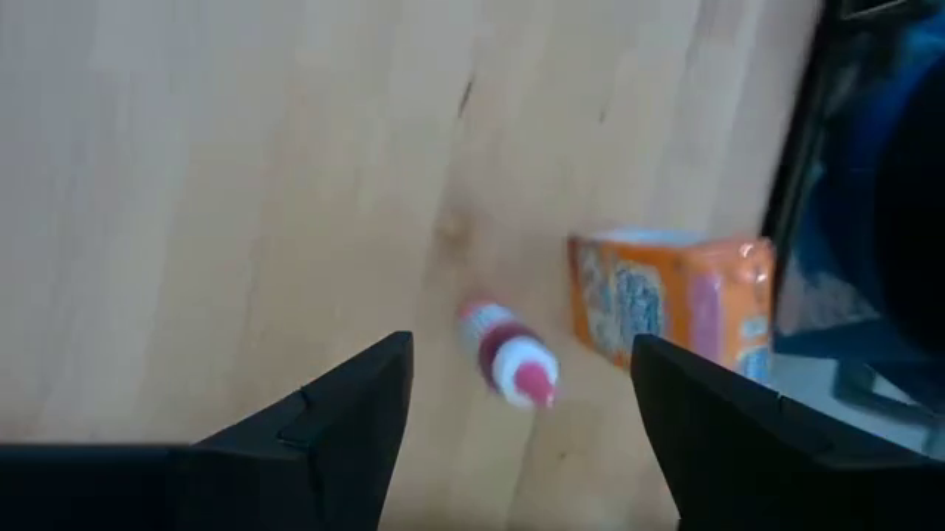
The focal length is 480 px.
### Say someone nudges the orange box at (677, 286) straight toward the middle of the picture. Would it slide left or right?
Left.

### If you cut the photo in half but wanted to keep the orange box at (677, 286), which half would you throw away, right or left?
Left.

